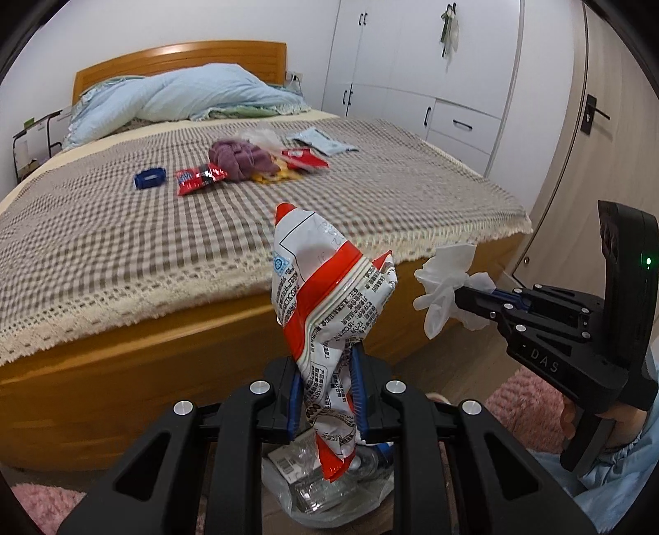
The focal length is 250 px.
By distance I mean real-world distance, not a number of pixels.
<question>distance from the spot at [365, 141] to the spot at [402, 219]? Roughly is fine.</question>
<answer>Roughly 0.50 m in a straight line.</answer>
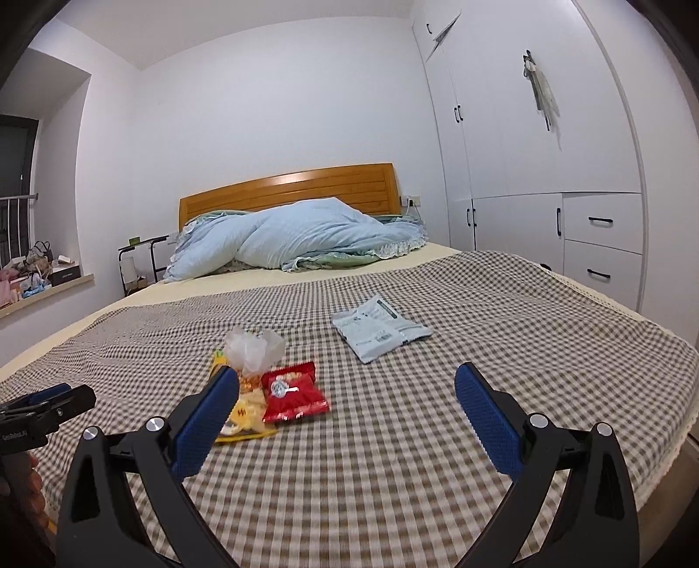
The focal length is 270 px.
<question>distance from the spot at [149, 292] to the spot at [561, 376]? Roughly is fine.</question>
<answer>Roughly 1.65 m in a straight line.</answer>
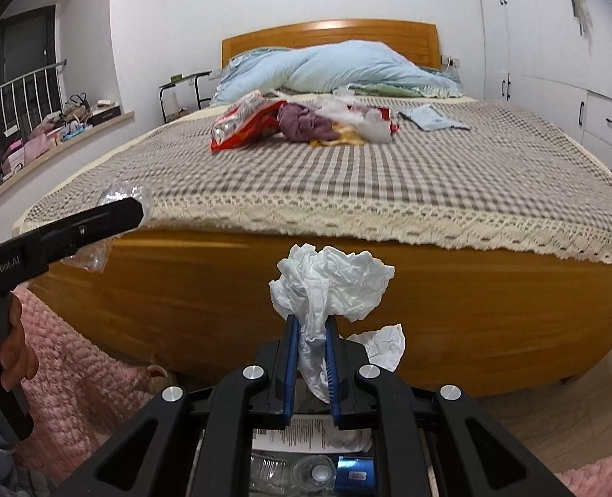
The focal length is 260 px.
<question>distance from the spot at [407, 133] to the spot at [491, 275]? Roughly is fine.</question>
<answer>Roughly 0.31 m in a straight line.</answer>
